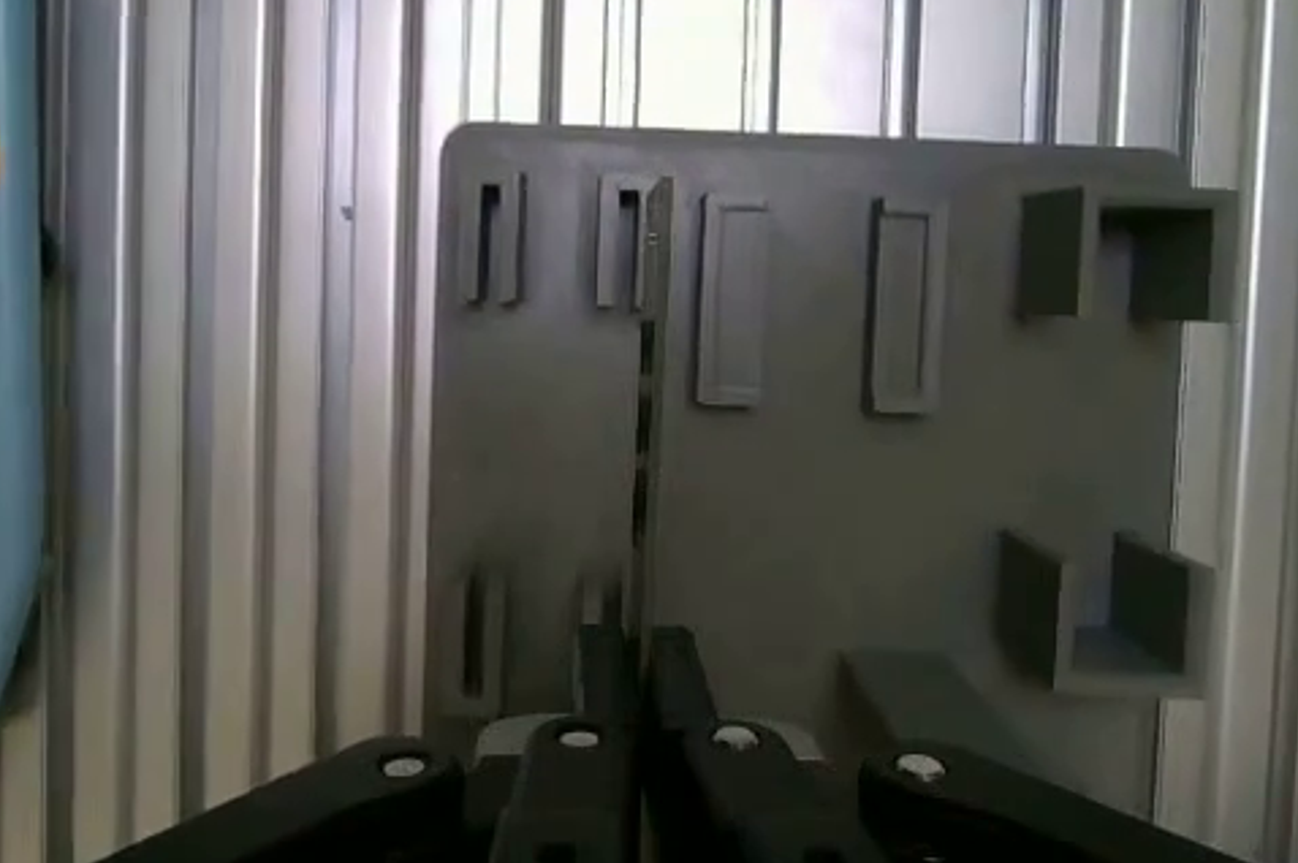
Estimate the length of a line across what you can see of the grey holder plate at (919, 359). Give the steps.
Real size ≈ 20.7 cm
Edge pixels: (434, 431), (1171, 481)
Size in pixels = sqrt((1171 - 434)^2 + (481 - 431)^2) = 739 px
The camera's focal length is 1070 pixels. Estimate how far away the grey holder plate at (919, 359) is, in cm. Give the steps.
Depth = focal length * real size / size in pixels = 1070 * 20.7 / 739 = 30.0 cm
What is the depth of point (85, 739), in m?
0.314
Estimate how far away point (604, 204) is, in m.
0.277
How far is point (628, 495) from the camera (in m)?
0.300
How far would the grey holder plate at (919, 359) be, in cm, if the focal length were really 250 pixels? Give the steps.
Depth = focal length * real size / size in pixels = 250 * 20.7 / 739 = 7.0 cm
